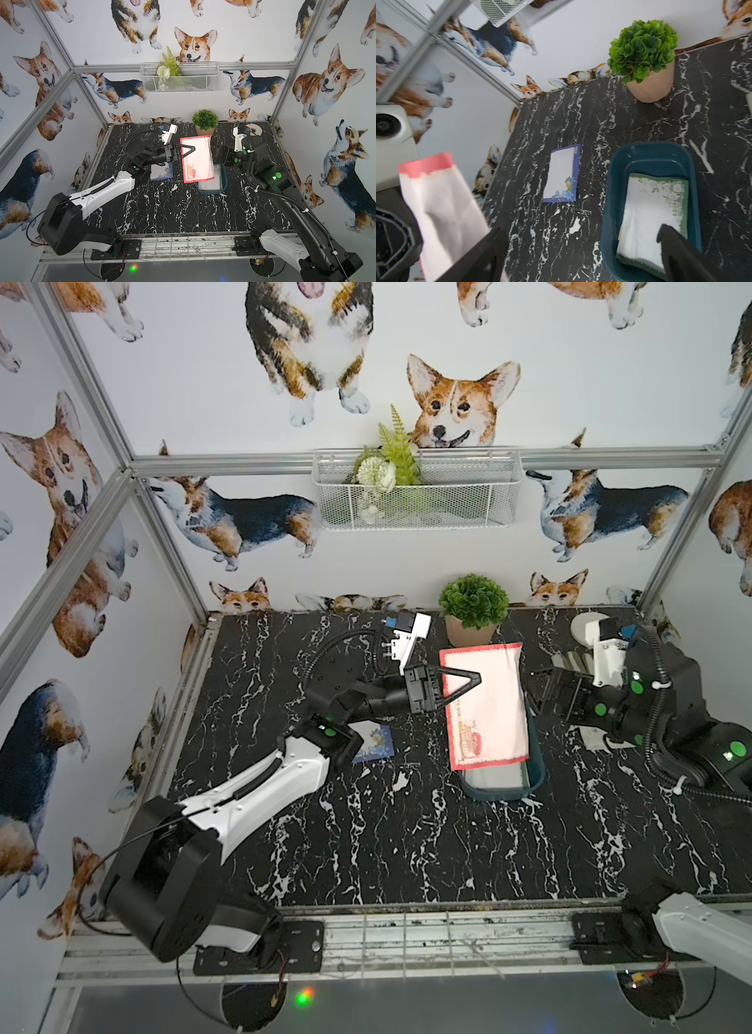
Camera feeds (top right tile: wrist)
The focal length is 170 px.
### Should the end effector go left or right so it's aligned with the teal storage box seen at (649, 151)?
Right.

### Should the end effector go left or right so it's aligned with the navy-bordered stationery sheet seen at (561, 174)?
Left.

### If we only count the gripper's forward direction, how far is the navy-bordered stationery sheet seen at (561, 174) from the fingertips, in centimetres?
36.8 centimetres.

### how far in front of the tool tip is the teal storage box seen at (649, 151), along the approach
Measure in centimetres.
27.3 centimetres.

